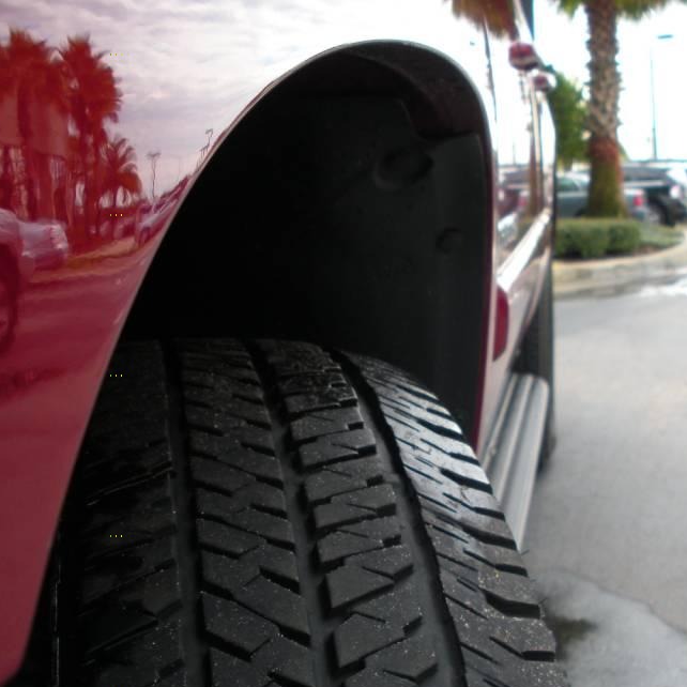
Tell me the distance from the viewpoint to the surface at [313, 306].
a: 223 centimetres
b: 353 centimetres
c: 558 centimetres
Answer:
a: 223 centimetres
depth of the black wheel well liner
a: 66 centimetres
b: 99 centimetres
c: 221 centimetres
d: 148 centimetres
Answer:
c: 221 centimetres
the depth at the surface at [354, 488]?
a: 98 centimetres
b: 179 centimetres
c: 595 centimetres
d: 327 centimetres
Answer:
b: 179 centimetres
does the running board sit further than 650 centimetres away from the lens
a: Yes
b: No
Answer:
b: No
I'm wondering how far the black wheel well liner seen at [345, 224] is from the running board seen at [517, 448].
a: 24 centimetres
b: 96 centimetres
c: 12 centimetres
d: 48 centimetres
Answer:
b: 96 centimetres
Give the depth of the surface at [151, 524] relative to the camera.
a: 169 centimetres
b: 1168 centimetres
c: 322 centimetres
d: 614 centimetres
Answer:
a: 169 centimetres
